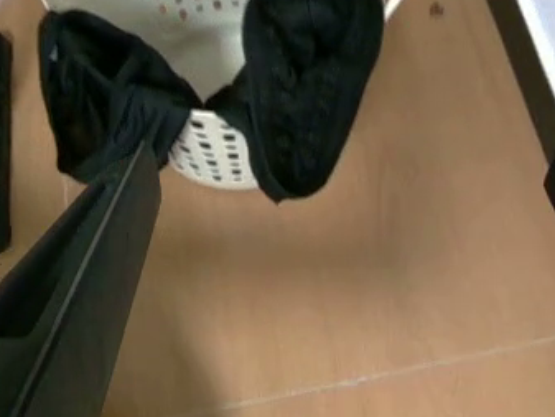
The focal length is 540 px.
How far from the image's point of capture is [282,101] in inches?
20.86

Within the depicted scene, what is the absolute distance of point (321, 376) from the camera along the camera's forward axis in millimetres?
785

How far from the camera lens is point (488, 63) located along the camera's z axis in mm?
969

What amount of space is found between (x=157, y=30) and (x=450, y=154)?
1.758 ft

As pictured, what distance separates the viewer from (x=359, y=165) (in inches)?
35.35

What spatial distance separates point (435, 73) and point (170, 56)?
476 mm

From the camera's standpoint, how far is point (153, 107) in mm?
567

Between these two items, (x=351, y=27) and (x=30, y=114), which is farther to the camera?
(x=30, y=114)

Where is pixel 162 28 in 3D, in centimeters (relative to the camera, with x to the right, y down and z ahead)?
(-19.0, -30.1, 90.0)

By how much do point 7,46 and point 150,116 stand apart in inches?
21.70

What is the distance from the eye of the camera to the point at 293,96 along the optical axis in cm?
53.2

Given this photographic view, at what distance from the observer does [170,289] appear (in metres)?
0.829

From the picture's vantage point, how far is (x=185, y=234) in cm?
85.8

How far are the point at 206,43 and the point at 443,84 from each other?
0.434m

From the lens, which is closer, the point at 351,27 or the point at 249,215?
the point at 351,27

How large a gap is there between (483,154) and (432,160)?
93 millimetres

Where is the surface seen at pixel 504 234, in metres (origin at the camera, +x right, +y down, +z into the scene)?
(0.375, 0.043, 0.856)

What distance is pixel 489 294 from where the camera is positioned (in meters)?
0.823

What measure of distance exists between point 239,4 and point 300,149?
486 mm

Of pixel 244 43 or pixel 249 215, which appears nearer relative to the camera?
pixel 244 43

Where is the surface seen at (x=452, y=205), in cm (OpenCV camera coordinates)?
(29.2, -0.6, 87.3)
